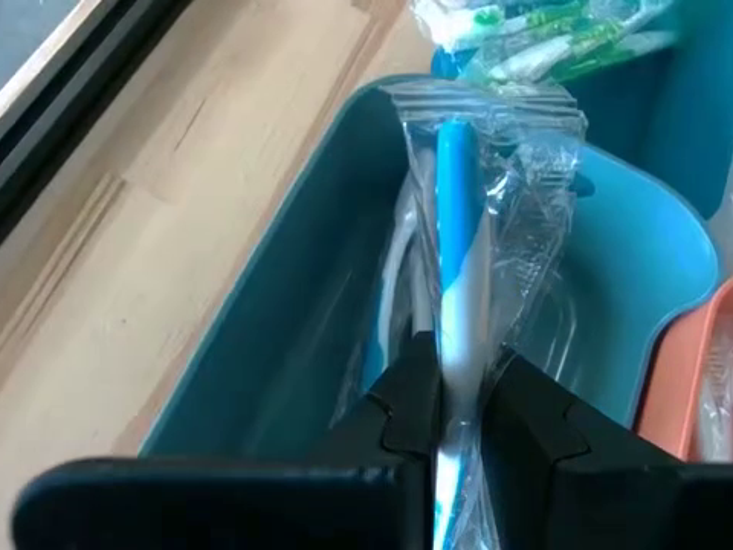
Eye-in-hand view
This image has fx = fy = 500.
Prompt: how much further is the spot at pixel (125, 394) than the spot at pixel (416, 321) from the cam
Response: 0.029 meters.

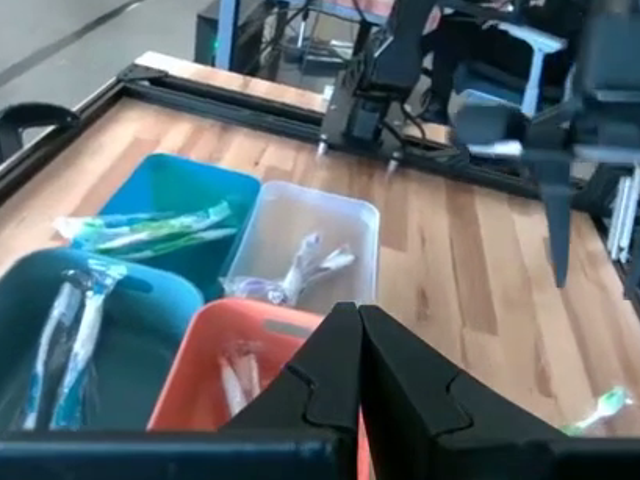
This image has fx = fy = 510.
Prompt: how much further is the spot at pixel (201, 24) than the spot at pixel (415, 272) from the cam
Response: 1.578 meters.

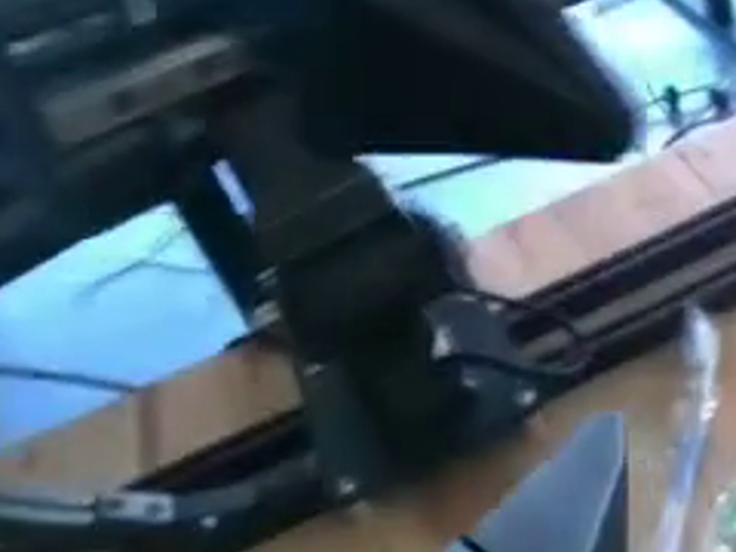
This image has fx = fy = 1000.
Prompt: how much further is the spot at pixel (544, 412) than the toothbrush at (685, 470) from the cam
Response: 0.077 meters.

